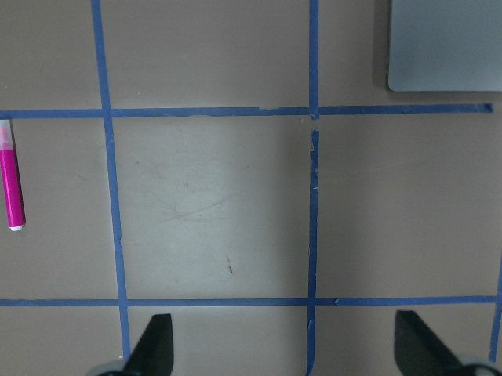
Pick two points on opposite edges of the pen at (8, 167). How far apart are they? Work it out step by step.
Actual size ~ 13.3 cm
Edges: (2, 119), (17, 230)
Size in pixels = sqrt((17 - 2)**2 + (230 - 119)**2) = 112 px
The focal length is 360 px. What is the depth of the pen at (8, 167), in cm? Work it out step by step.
Distance from the camera = focal length * actual size / size in pixels = 360 * 13.3 / 112 = 42.8 cm
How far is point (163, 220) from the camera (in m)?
0.45
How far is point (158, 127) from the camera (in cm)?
42.5
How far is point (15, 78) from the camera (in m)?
0.41
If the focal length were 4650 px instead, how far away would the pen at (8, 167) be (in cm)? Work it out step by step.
Distance from the camera = focal length * actual size / size in pixels = 4650 * 13.3 / 112 = 552.2 cm
